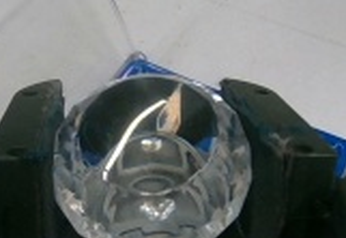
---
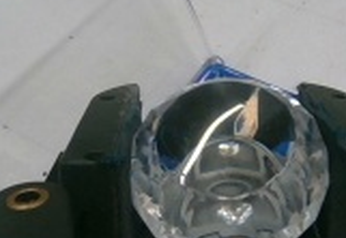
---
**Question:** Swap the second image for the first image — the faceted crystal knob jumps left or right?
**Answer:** Left

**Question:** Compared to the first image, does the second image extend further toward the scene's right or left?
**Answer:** Left

